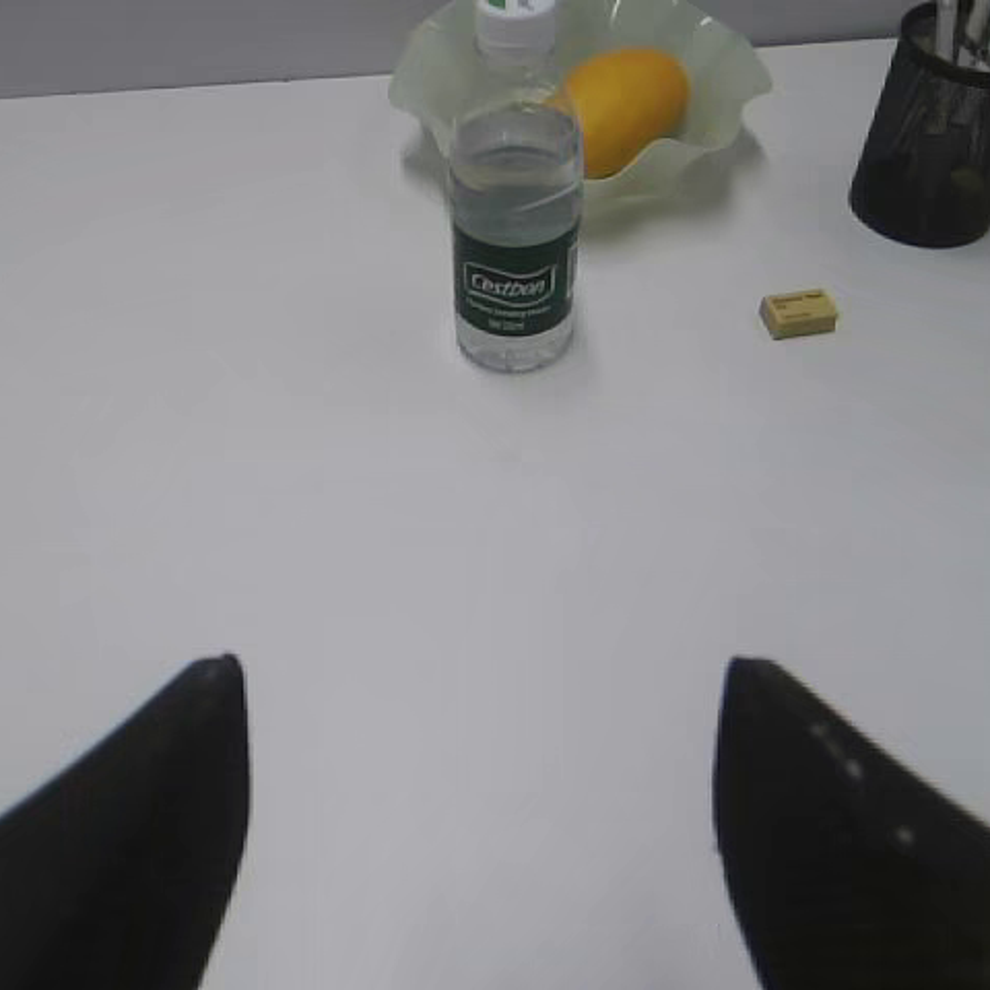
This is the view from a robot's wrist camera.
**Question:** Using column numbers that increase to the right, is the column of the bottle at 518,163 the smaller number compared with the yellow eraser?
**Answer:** yes

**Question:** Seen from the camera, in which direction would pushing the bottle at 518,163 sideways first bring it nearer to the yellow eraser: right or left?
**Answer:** right

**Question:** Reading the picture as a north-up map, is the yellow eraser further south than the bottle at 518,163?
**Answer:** yes

